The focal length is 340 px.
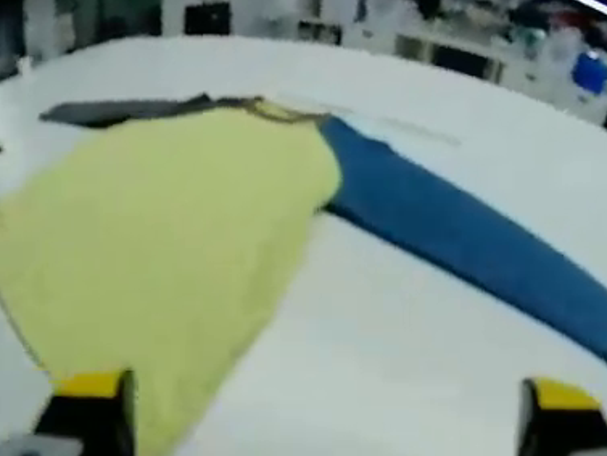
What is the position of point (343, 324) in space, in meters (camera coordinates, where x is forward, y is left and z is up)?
(0.200, -0.024, -0.059)

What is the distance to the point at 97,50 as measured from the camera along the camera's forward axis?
3.775ft

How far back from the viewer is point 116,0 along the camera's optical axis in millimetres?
3720

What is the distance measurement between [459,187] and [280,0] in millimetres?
2770

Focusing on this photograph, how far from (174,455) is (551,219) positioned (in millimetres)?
383

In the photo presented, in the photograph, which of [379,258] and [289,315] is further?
[379,258]

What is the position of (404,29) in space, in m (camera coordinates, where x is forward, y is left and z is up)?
(2.054, -0.718, 1.427)

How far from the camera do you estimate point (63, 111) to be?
508 millimetres

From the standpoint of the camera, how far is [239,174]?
320 millimetres

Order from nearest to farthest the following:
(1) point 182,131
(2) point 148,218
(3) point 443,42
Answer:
1. (2) point 148,218
2. (1) point 182,131
3. (3) point 443,42

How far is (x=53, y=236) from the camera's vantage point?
0.813ft

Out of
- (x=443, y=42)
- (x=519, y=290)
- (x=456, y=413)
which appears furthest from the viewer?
(x=443, y=42)

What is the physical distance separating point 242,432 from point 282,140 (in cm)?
30.3

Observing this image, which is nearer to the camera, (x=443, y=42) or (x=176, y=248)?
(x=176, y=248)

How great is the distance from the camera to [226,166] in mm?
331

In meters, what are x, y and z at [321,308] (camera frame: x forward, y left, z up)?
(0.209, -0.011, -0.051)

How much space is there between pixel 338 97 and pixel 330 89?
5.3 cm

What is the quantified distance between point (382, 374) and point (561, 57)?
2.464m

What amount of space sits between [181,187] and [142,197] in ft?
0.127

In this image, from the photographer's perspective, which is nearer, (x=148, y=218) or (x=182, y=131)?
(x=148, y=218)

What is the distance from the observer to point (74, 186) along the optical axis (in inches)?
12.10

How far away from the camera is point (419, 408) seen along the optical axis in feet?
0.512

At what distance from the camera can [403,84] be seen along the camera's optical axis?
2.185ft
